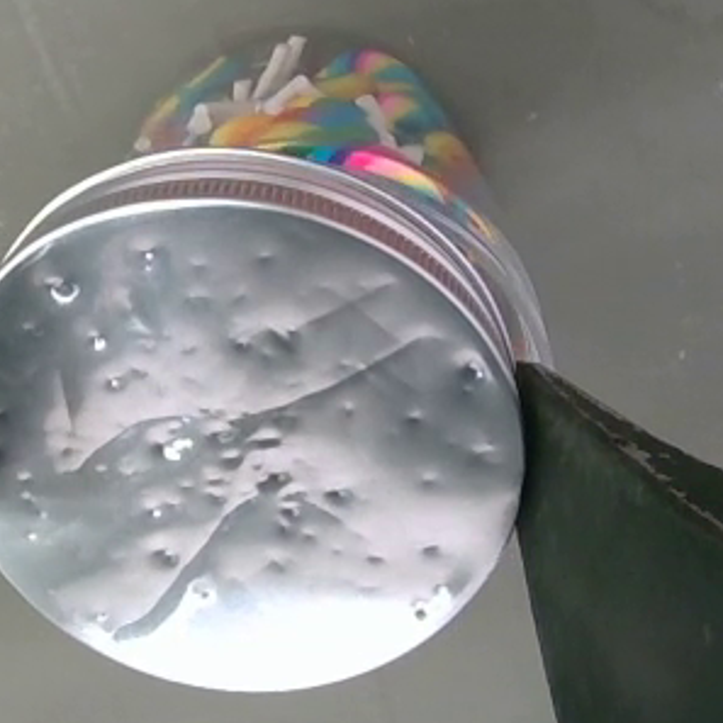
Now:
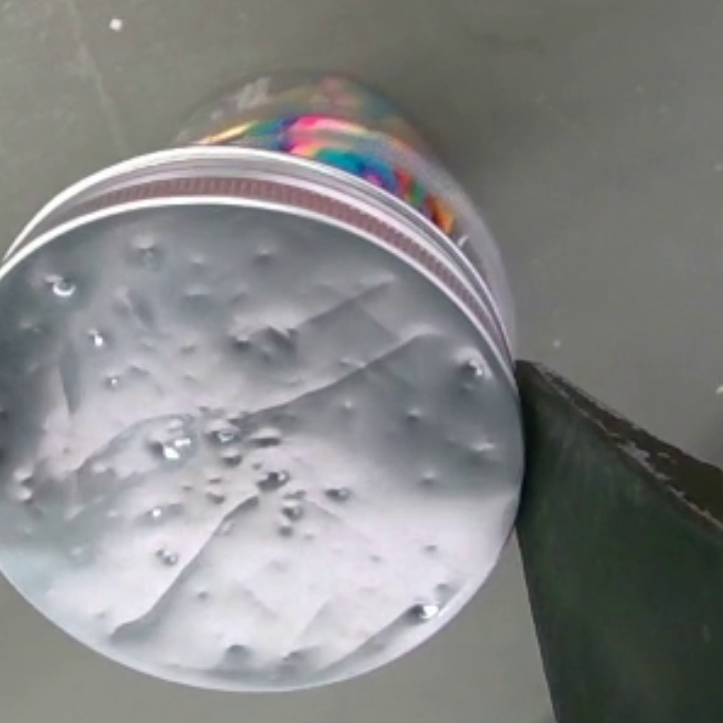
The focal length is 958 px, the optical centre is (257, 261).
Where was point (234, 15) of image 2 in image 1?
out of view
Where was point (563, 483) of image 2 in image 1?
on the gripper
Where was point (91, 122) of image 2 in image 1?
[190, 66]
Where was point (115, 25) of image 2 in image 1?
out of view
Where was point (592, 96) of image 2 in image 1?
out of view
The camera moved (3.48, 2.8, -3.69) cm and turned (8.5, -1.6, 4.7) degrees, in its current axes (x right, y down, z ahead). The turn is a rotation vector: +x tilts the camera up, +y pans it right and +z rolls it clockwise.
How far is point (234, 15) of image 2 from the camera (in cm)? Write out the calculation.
In image 1: out of view, so can't triangulate
Estimated depth: about 25.9 cm
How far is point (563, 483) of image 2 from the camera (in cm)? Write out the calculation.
In image 1: it moves with the camera, so can't triangulate
Estimated depth: about 12.0 cm
